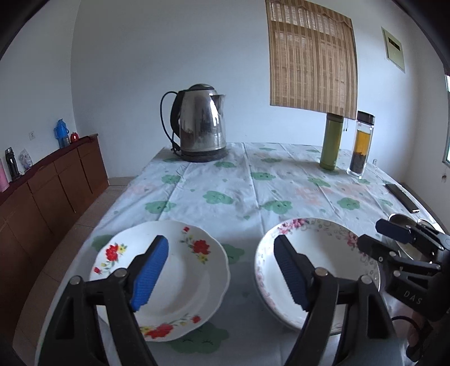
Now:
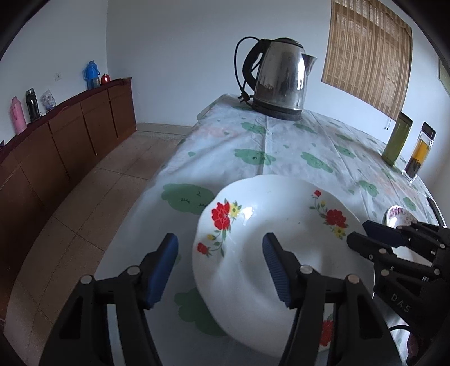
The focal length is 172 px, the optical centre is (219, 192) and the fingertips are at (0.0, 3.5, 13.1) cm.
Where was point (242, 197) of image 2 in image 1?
[127, 240]
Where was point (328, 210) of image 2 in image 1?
[195, 241]
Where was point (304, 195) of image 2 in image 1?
[175, 232]
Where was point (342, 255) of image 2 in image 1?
[203, 276]
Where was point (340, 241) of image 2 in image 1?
[203, 265]
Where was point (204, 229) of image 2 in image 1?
[99, 260]
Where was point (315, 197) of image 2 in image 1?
[184, 233]
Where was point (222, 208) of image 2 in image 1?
[113, 248]
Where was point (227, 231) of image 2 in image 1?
[115, 262]
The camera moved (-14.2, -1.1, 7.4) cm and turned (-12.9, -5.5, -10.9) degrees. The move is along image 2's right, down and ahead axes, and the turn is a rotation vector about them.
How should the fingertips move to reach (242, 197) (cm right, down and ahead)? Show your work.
In image 1: (127, 240)
Lens distortion: too large to triangulate
Depth ≈ 16.7 cm
Right of the camera = (x - centre x) × depth / focal length = (242 - 219) × 16.7 / 172 = 2.2 cm
Down from the camera = (y - centre y) × depth / focal length = (197 - 192) × 16.7 / 172 = 0.5 cm
Offset = (right, down, depth) - fingertips = (2.2, 0.5, 16.7) - (0.0, 3.5, 13.1) = (2.2, -3.0, 3.6) cm
Between the fingers? no
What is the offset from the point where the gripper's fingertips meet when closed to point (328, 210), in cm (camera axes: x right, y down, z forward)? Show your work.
In image 1: (195, 241)
Lens distortion: too large to triangulate
Depth ≈ 16.7 cm
Right of the camera ≈ 12.4 cm
Down from the camera ≈ 2.0 cm
Offset = (right, down, depth) - fingertips = (12.4, 2.0, 16.7) - (0.0, 3.5, 13.1) = (12.4, -1.5, 3.6) cm
Between the fingers? no
